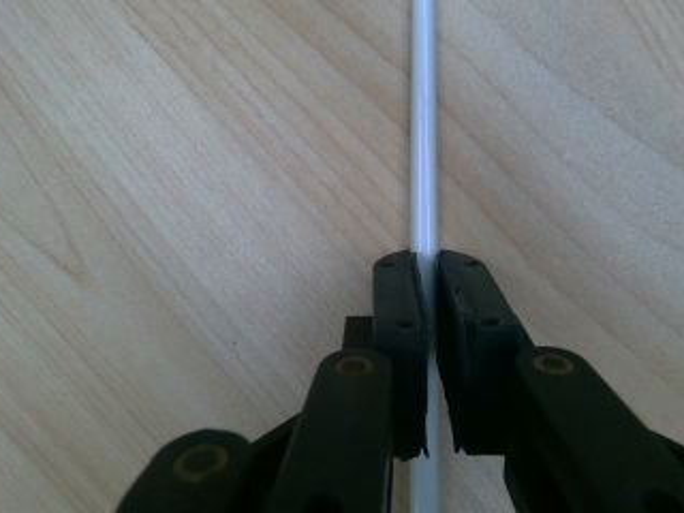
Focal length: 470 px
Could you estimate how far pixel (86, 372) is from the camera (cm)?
12.0cm
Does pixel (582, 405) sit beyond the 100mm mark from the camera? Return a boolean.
false
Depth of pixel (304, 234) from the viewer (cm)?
11.1cm
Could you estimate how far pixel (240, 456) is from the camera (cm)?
5.5cm
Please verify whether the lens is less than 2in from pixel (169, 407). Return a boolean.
false
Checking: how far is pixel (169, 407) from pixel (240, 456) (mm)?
71mm
